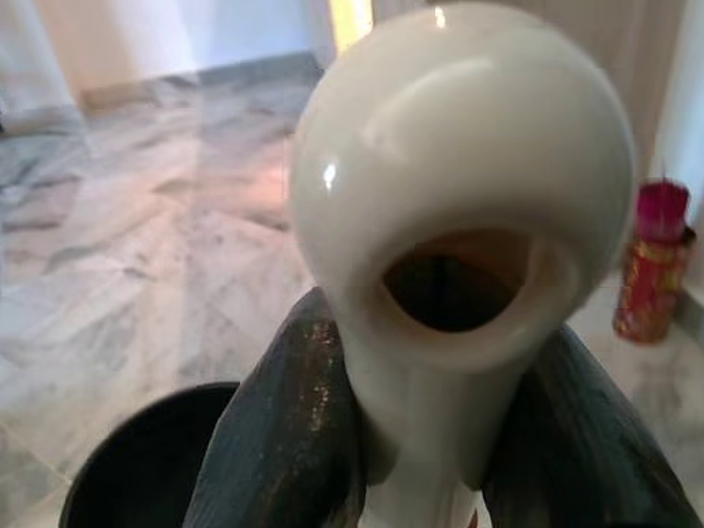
Prompt: Taking 0.37 m as the threshold, is the spot at column 152, row 405 beyond it from the camera?
Response: yes

Prompt: how far away is the spot at column 697, row 137 from the camera in this shot
Reply in plain English.
Response: In this image, the depth of the spot at column 697, row 137 is roughly 0.924 m.

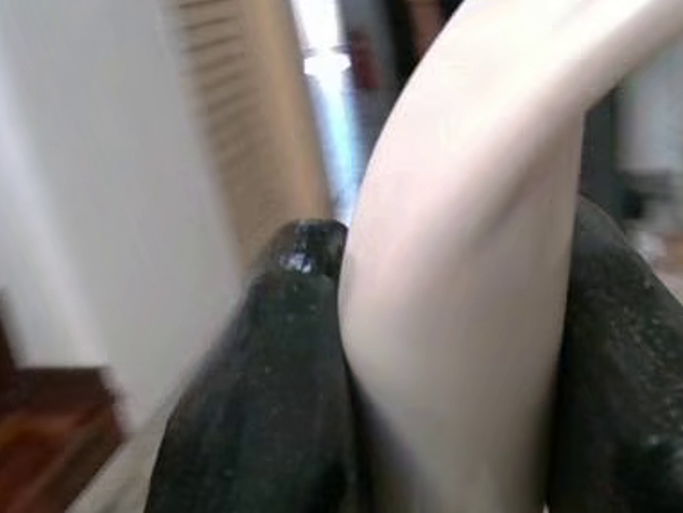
Prompt: Taking 0.09 m as the threshold, is the spot at column 386, row 388 beyond it from the camera?
Response: no

Prompt: how far away is the spot at column 355, row 390 from the camera in this shot
Reply in plain English.
Response: In this image, the depth of the spot at column 355, row 390 is roughly 0.069 m.

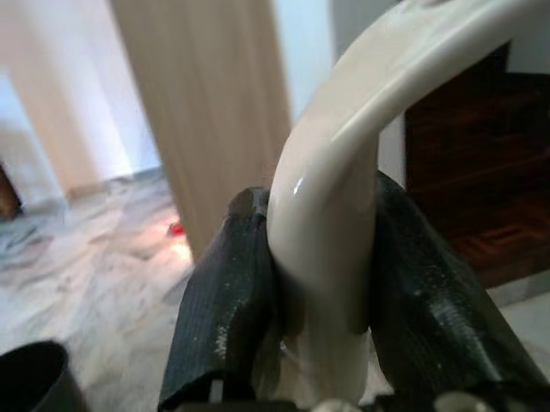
Prompt: Taking 2 m as the threshold, is the spot at column 283, row 81 beyond it from the camera?
Response: no

Prompt: how far away is the spot at column 171, row 43 from the camera in this shot
Reply in plain English.
Response: In this image, the depth of the spot at column 171, row 43 is roughly 0.984 m.

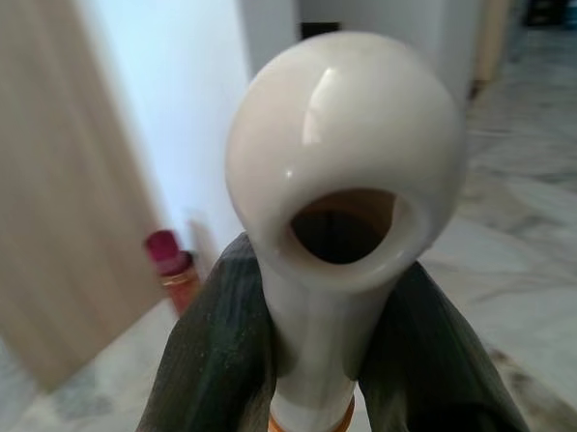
Prompt: Taking 0.4 m as the threshold, is the spot at column 567, row 383 beyond it from the camera?
Response: yes

Prompt: how far away is the spot at column 158, row 183 from the camera in this shot
Reply in plain English.
Response: In this image, the depth of the spot at column 158, row 183 is roughly 1.001 m.

